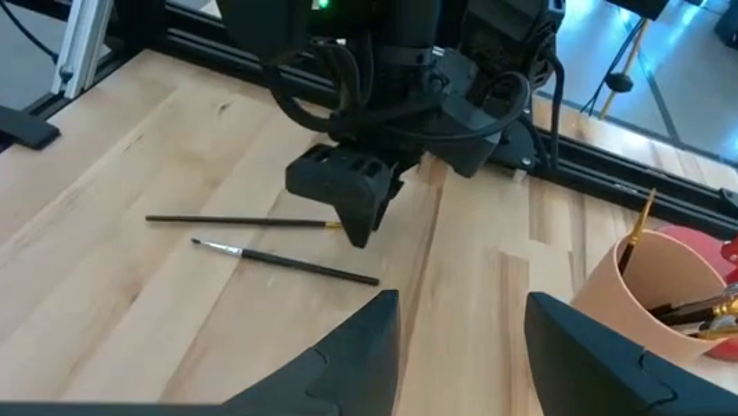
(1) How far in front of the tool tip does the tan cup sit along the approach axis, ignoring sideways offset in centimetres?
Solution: 16.1
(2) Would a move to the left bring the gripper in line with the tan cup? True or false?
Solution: false
